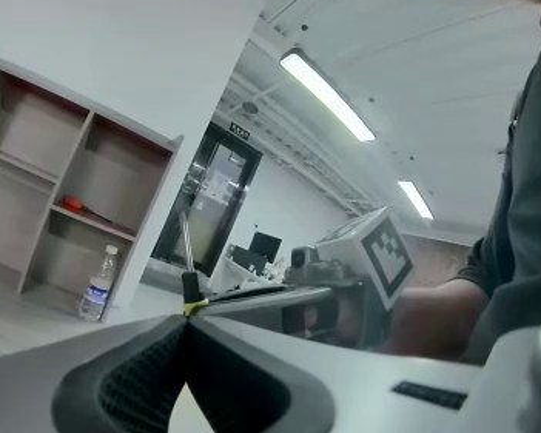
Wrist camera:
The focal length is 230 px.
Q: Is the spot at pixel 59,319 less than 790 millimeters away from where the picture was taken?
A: yes
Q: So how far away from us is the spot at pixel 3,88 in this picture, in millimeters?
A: 297 millimeters
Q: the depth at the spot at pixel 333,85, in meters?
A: 1.725 meters
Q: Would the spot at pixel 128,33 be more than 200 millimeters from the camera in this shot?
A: yes
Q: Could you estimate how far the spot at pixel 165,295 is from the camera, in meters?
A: 2.846 meters
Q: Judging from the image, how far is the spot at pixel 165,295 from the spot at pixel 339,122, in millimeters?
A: 3140 millimeters
